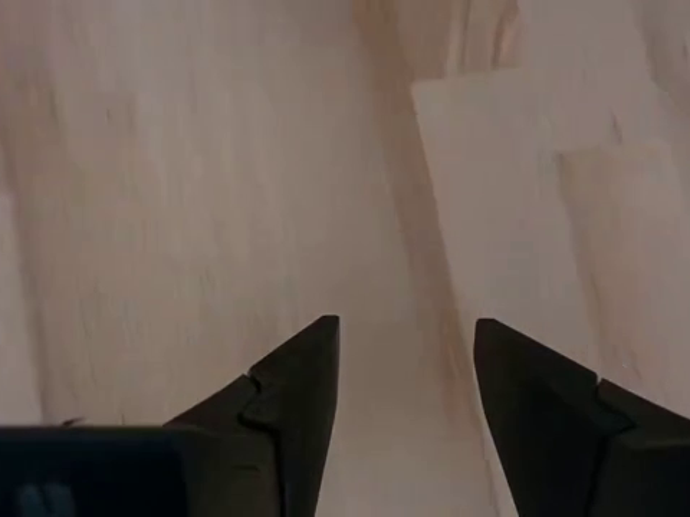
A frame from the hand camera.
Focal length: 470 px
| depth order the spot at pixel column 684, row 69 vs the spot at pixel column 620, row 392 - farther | The spot at pixel column 684, row 69. |
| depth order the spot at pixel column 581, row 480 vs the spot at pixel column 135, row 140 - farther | The spot at pixel column 135, row 140. |
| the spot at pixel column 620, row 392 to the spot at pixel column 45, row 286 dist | 0.163 meters. |
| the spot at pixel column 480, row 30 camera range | 0.168 meters. |
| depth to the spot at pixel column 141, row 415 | 0.152 meters. |
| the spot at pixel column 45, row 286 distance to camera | 0.154 meters. |
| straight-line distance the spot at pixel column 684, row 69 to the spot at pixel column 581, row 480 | 0.179 meters. |
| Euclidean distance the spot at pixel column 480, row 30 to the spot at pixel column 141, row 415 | 0.177 meters. |
